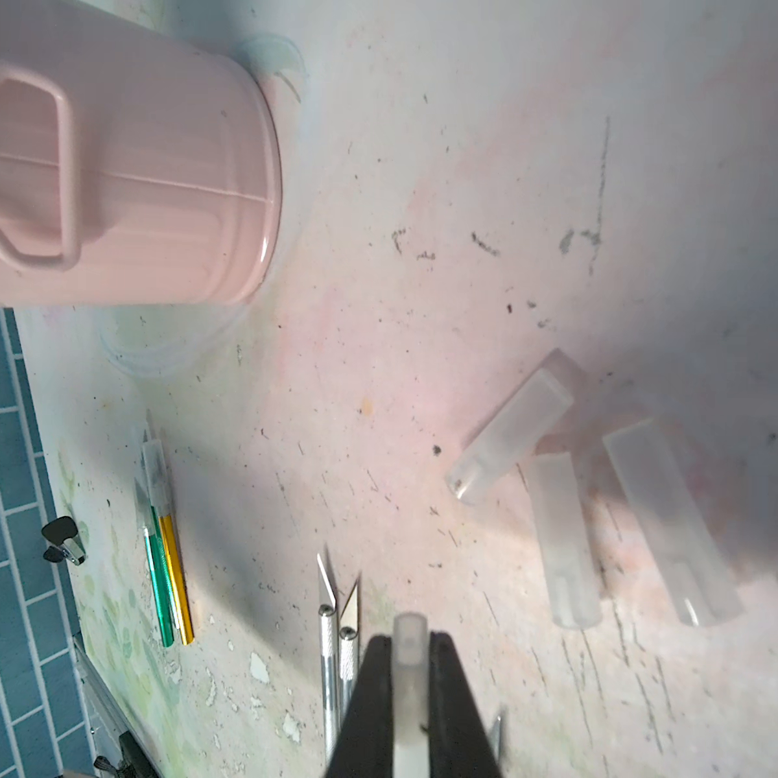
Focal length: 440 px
In the wrist camera image, what side-to-side and up-down translation aligns the tool tip with the pink cup at (x=42, y=168)? (Unit: inches) Round it.
Move 4 in left and 3 in up.
Is the translucent protective cap at (x=410, y=648) positioned less than 0.8 in from the arm's fingertips?
yes
how far away is the pink cup at (x=42, y=168) from the camera in this shot
(Unit: inches) Round it.
Estimated at 4 in.
